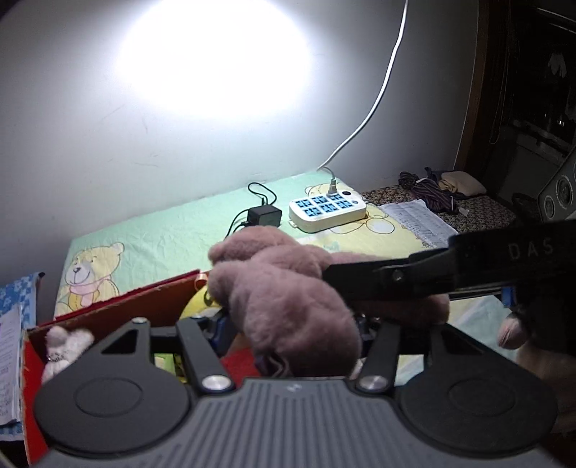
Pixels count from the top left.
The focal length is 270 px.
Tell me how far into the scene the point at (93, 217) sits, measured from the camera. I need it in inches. 20.2 in
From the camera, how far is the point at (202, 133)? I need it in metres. 0.574 m
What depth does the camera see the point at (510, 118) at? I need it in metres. 1.435 m
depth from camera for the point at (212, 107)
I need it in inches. 21.7 in
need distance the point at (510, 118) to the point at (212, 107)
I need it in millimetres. 2160 mm
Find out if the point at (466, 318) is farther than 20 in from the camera No
